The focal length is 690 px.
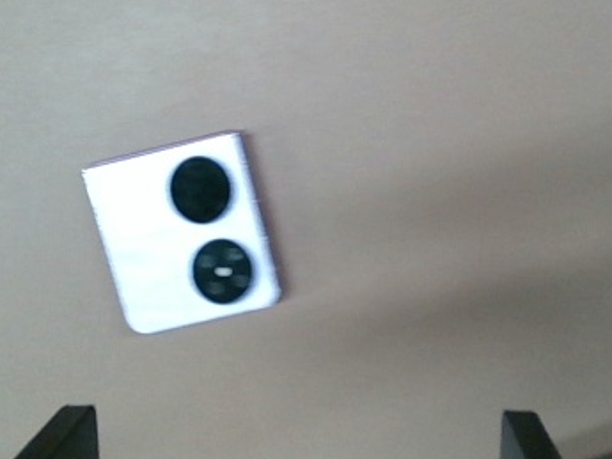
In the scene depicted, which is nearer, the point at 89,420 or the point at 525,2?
the point at 89,420

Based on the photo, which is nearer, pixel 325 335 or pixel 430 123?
pixel 430 123

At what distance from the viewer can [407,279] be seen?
1.112 feet

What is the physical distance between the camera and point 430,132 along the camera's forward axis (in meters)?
0.324

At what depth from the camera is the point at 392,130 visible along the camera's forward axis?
1.069 ft

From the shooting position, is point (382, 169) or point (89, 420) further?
point (382, 169)

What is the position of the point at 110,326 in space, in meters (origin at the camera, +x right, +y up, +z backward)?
(-0.098, -0.049, -0.358)

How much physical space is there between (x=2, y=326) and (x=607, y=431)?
31.2 cm

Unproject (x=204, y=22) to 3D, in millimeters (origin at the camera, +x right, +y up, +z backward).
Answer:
(-48, 99, -324)

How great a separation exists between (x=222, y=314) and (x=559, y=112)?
0.189 meters

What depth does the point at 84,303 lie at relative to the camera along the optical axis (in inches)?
14.07

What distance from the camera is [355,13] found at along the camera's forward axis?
31.7cm

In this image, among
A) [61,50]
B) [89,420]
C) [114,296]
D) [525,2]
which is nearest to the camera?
[89,420]

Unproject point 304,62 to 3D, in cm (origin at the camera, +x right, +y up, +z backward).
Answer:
(-0.1, 8.0, -32.4)

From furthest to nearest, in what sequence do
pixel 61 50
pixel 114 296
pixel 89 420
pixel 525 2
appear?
pixel 114 296 > pixel 61 50 > pixel 525 2 > pixel 89 420

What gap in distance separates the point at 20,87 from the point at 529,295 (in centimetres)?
26.9

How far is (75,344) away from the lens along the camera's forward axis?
0.362 m

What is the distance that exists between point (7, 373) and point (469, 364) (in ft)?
0.773

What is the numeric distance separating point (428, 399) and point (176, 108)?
0.627 ft

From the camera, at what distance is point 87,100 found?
13.26 inches

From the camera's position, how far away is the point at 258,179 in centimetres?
33.7

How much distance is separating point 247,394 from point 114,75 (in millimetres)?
172

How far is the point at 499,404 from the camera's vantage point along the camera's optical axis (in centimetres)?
34.7
